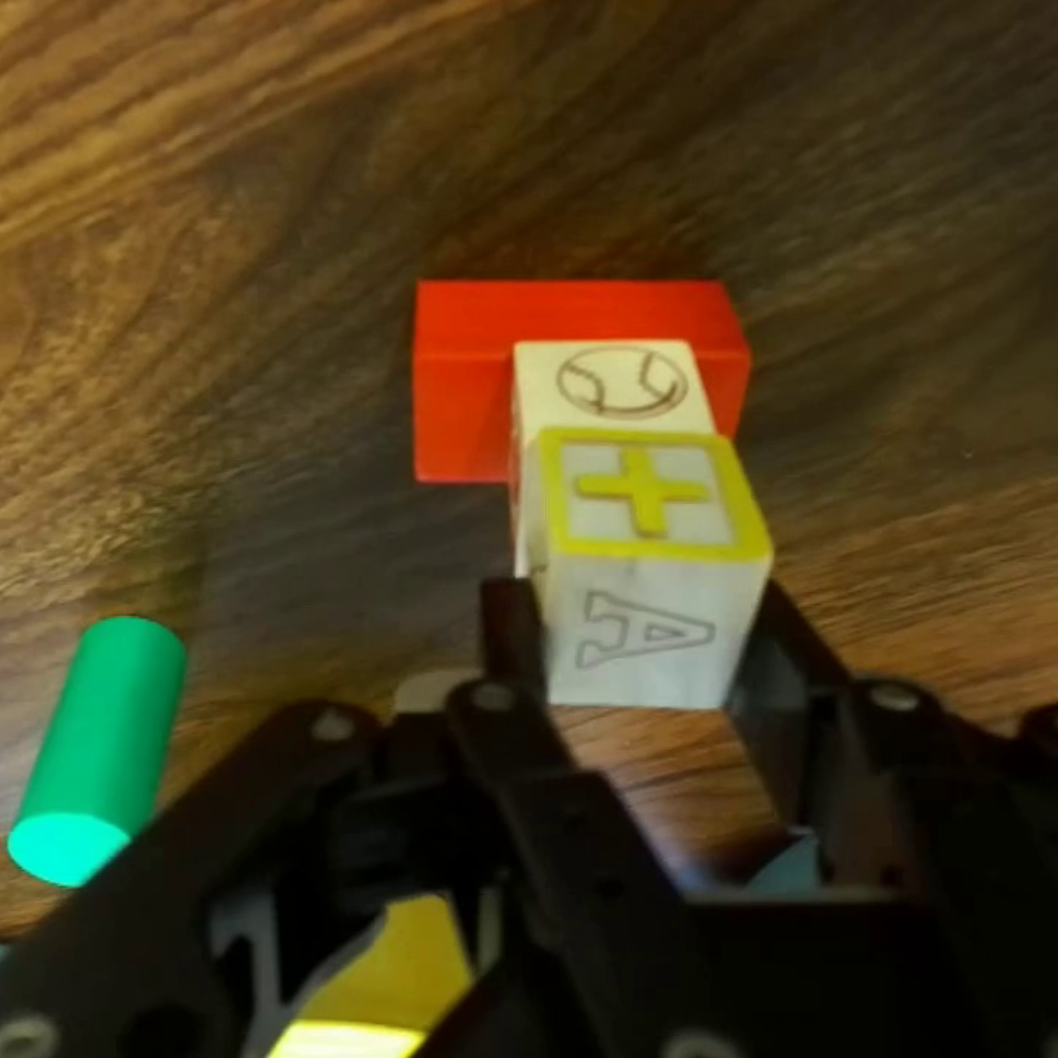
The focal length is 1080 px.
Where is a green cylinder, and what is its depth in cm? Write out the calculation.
Position in the image: (91, 788)
Edges: (58, 885), (151, 622)
Apparent span = √((151 - 58)² + (885 - 622)²) = 279 px
True span ≈ 6.6 cm
Distance = focal length × true span / apparent span = 1080 × 6.6 / 279 = 25.5 cm
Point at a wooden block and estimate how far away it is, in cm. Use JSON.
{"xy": [647, 548], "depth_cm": 14.2}
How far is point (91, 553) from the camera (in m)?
0.26
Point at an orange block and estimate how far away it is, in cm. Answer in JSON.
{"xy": [476, 318], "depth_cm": 19.8}
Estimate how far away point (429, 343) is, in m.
0.19
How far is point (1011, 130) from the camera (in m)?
0.19
